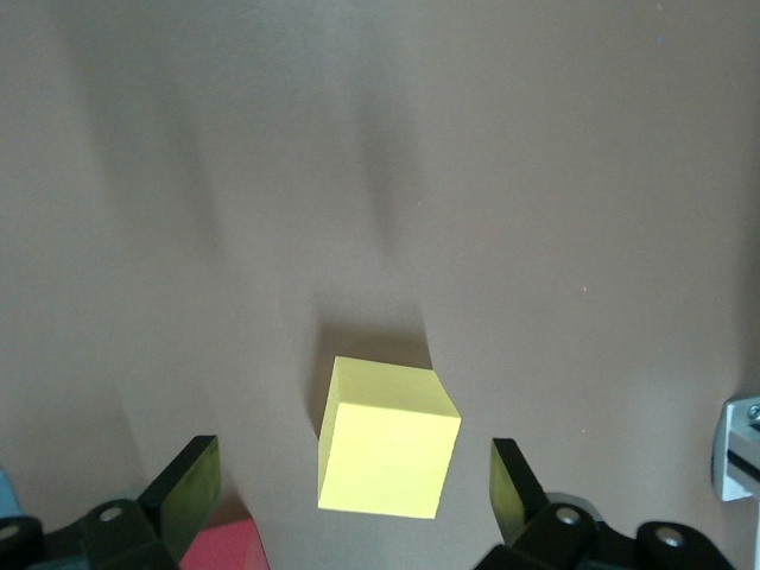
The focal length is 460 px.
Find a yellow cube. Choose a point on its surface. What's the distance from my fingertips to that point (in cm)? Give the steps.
Where the fingertips would meet: pixel (354, 464), depth ~ 16.4 cm
Yellow cube: pixel (392, 420), depth ~ 22.4 cm
Forward = object depth - fingertip depth = 22.4 - 16.4 = 6.0 cm
Right of the fingertips ~ 1.5 cm
Down from the fingertips ~ 0.1 cm
Straight-line distance = sqrt(forward**2 + right**2 + down**2) = sqrt(6.0**2 + 1.5**2 + 0.1**2) = 6.2 cm
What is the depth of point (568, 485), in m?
0.32
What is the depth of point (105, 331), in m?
0.26
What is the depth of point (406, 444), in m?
0.23
